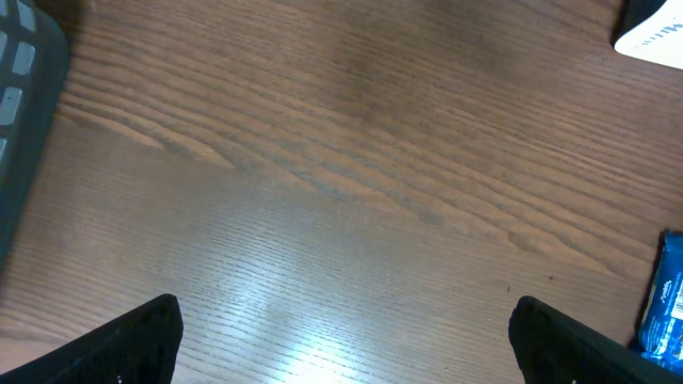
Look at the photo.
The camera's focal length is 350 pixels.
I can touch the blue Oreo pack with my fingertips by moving 26.8 cm to the right, 16.2 cm down and 13.9 cm forward.
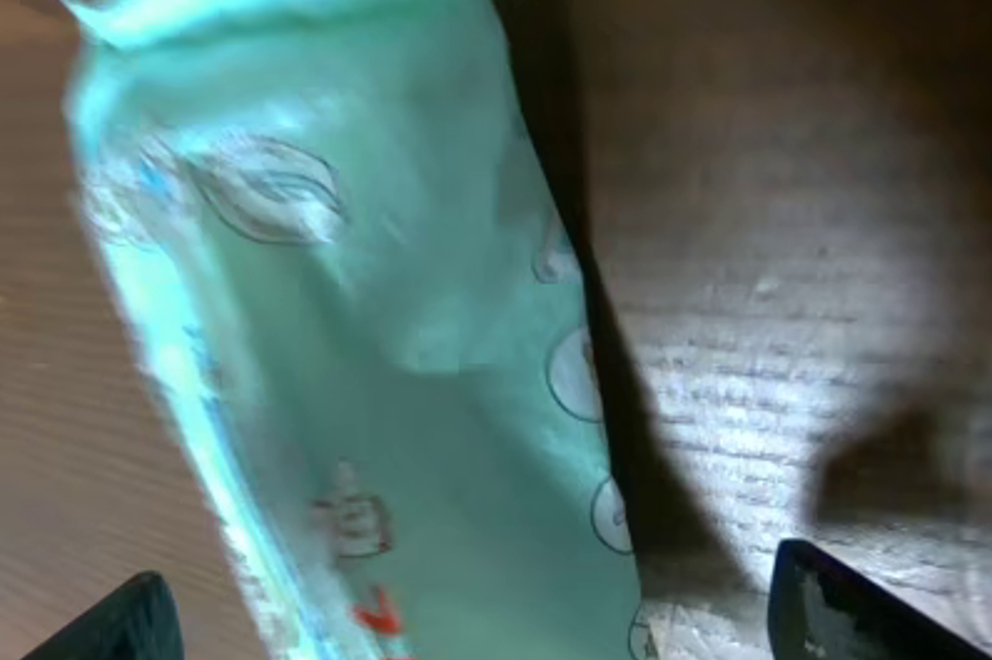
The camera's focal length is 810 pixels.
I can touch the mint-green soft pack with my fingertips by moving 1.3 cm to the left, 4.4 cm up and 1.3 cm forward.
